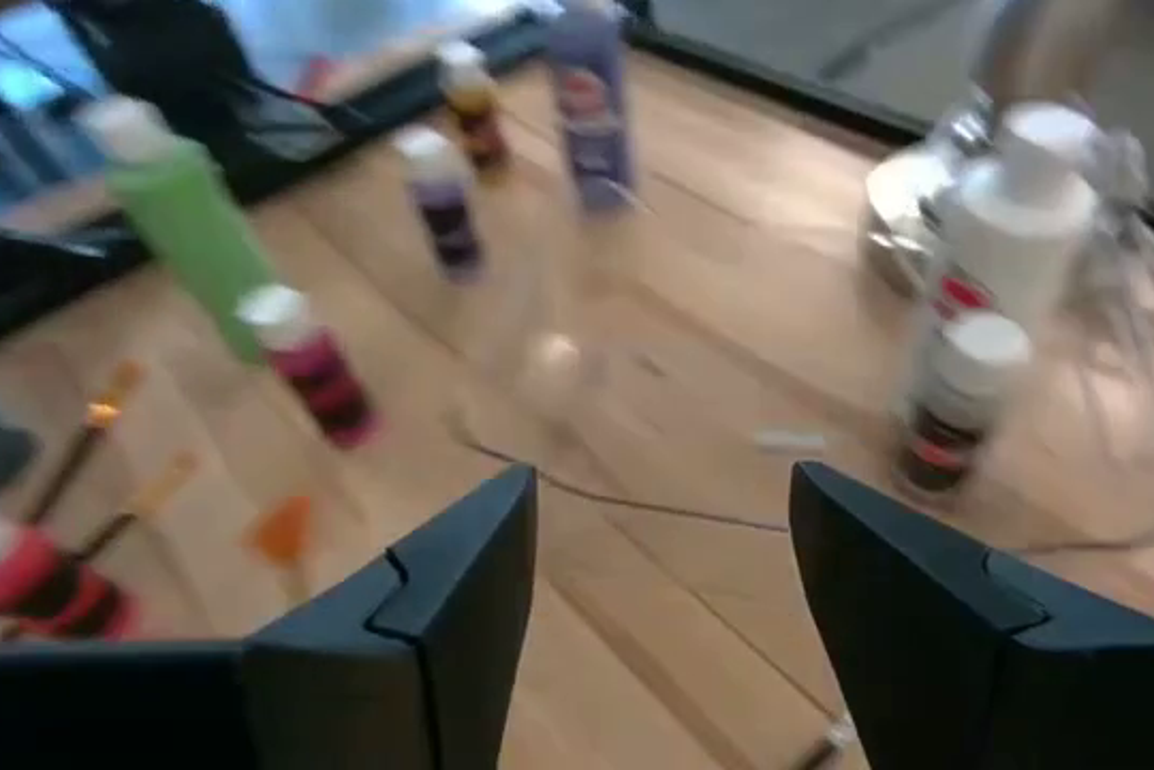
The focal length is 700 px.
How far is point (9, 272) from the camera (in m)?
0.511
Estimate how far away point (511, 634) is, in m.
0.087
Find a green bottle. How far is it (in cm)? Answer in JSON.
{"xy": [163, 178], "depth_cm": 35.5}
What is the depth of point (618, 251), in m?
0.482
